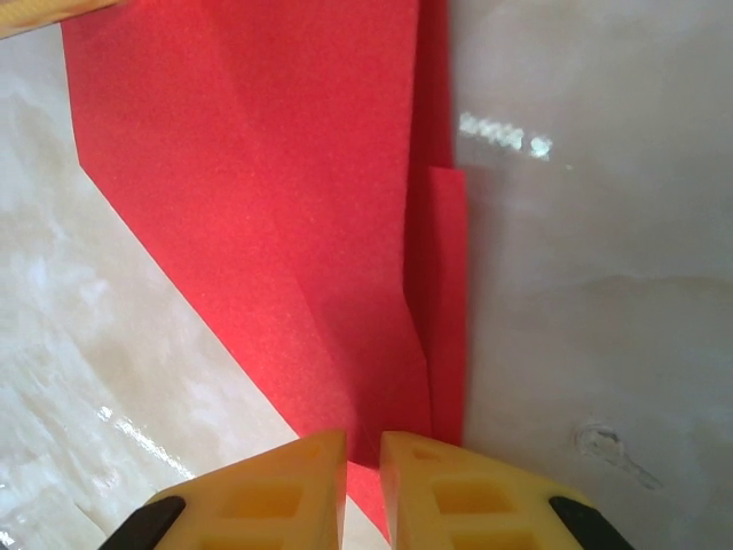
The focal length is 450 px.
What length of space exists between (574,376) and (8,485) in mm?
249

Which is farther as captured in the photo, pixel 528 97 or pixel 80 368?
pixel 80 368

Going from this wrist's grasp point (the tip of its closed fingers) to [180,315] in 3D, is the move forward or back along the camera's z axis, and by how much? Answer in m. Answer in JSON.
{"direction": "forward", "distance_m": 0.019}

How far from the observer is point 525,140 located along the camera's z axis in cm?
6.5

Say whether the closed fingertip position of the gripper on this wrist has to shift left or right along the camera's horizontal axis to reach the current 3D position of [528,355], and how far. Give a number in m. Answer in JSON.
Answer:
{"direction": "right", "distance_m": 0.026}

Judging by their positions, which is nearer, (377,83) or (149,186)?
(377,83)

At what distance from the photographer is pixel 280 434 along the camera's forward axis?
0.350 feet

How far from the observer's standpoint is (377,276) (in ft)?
0.265

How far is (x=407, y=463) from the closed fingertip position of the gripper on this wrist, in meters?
0.022

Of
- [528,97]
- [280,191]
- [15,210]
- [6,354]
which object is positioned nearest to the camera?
[528,97]

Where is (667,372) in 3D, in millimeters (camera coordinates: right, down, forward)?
(43, 13, 64)

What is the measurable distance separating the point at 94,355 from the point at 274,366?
0.238 ft

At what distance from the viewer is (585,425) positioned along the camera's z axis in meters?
0.072

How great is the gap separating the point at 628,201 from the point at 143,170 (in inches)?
3.87

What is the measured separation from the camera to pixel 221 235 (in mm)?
97

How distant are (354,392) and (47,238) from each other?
0.107m

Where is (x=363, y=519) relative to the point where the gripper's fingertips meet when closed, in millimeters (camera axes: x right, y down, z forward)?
(-1, 19, 8)

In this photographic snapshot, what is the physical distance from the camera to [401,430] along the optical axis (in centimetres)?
8.8

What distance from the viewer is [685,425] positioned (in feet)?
0.213

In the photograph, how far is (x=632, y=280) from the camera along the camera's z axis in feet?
0.208

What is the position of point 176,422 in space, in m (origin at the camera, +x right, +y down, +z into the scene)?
(-0.053, 0.040, 0.126)

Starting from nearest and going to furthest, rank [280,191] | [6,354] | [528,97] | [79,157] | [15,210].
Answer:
[528,97] → [280,191] → [79,157] → [15,210] → [6,354]

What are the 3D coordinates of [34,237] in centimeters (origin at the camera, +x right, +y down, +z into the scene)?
(-10.1, -1.3, 13.6)

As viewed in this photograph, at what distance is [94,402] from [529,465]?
0.444 ft

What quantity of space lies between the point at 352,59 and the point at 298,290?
44mm

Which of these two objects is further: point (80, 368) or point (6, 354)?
point (6, 354)

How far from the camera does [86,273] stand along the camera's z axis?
12.7 cm
